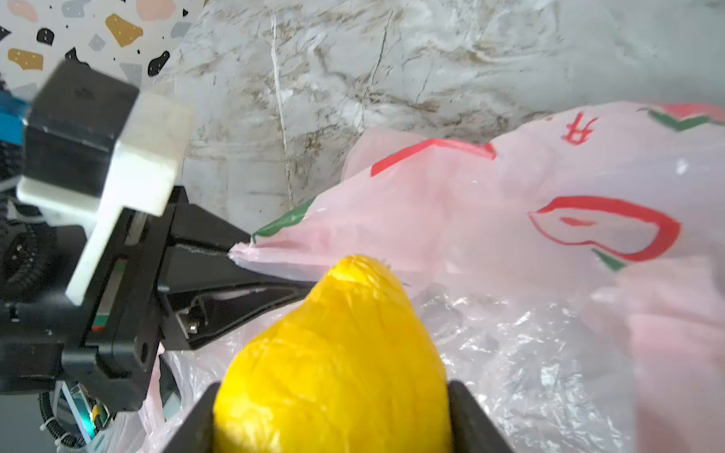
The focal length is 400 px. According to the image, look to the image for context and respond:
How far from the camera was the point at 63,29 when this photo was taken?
51.9 centimetres

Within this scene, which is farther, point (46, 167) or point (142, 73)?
point (142, 73)

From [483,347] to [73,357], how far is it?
0.261 m

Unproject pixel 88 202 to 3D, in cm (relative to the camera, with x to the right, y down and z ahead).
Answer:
(-9.4, -0.8, 13.2)

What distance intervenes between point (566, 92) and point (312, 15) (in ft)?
1.023

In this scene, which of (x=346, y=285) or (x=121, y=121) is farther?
(x=121, y=121)

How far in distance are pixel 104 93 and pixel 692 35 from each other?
403 millimetres

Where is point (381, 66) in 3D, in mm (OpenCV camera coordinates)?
(19, -163, 424)

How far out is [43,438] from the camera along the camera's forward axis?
0.466 meters

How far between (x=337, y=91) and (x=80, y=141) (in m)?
0.348

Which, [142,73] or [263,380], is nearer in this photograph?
[263,380]

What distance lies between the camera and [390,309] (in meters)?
0.092

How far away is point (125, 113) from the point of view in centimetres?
12.4

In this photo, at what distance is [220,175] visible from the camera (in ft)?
1.554

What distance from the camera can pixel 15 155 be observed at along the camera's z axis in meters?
0.133

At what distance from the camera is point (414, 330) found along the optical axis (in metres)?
0.092

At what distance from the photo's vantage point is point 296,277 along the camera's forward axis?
8.28 inches

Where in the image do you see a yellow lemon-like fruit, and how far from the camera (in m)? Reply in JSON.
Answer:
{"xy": [329, 345], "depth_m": 0.082}
